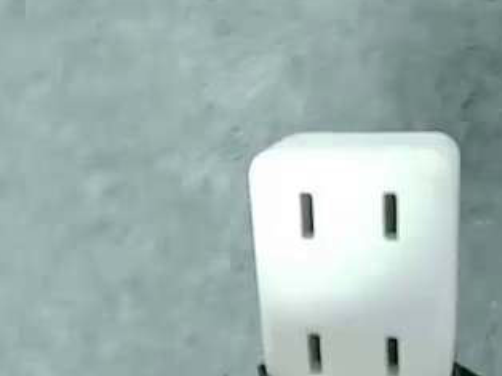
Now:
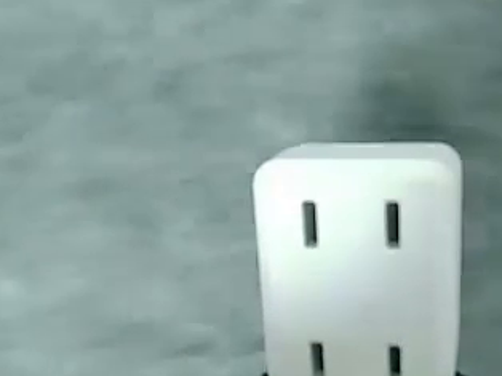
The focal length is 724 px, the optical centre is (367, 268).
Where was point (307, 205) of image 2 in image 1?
moved
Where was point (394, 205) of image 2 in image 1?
moved
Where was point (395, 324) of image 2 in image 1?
moved
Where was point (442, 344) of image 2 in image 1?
moved
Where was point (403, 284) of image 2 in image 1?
moved
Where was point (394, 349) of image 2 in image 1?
moved
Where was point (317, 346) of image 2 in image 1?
moved
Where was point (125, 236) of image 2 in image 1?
out of view
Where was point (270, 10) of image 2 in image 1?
out of view
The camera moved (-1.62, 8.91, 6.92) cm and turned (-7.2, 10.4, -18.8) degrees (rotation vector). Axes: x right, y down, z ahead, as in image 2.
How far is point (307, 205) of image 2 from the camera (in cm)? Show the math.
In image 1: it moved, so can't triangulate
Depth ≈ 10.6 cm
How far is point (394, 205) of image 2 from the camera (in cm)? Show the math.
In image 1: it moved, so can't triangulate
Depth ≈ 10.5 cm
